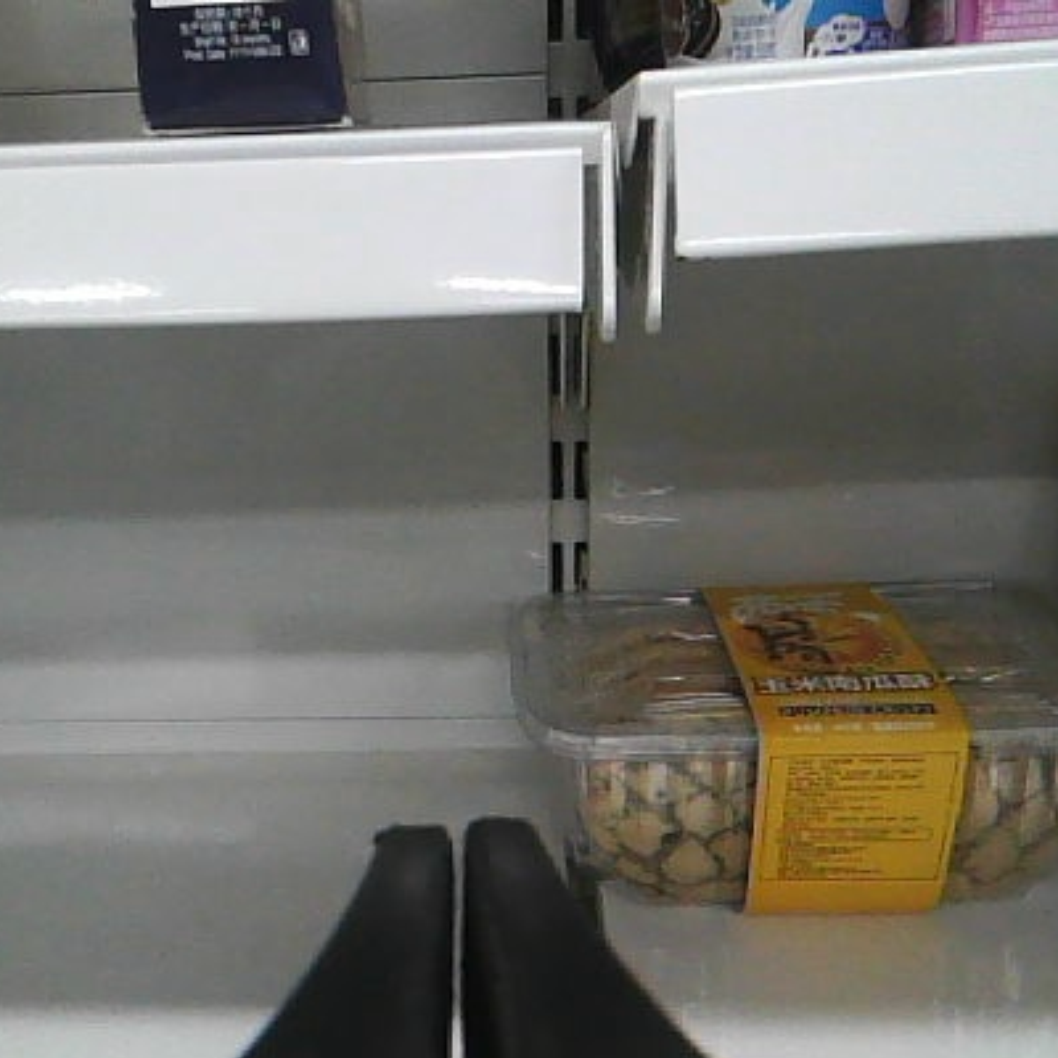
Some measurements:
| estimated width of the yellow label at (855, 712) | 7.2 centimeters |
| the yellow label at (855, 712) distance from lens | 47.5 centimeters |
